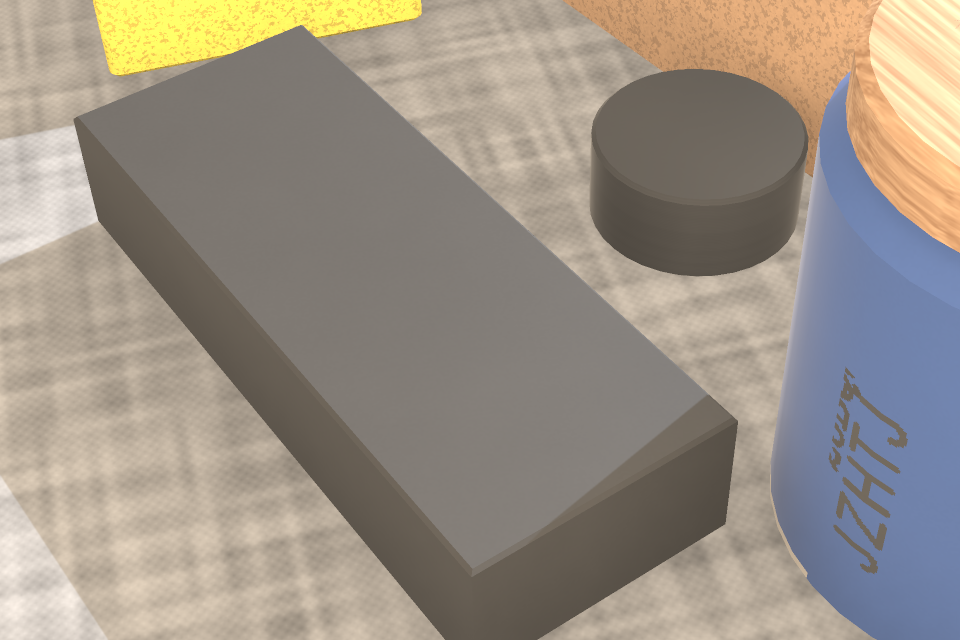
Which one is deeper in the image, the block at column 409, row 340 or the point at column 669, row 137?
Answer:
The point at column 669, row 137.
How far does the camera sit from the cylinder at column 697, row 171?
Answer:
38.4 centimetres.
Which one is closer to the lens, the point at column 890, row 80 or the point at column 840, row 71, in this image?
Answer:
The point at column 890, row 80.
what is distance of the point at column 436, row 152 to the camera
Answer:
37.7 centimetres.
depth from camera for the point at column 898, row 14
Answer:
27.3 centimetres.
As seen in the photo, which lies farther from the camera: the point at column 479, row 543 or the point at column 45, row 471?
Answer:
The point at column 45, row 471.
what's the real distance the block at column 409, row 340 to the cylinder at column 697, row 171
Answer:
8.8 centimetres.
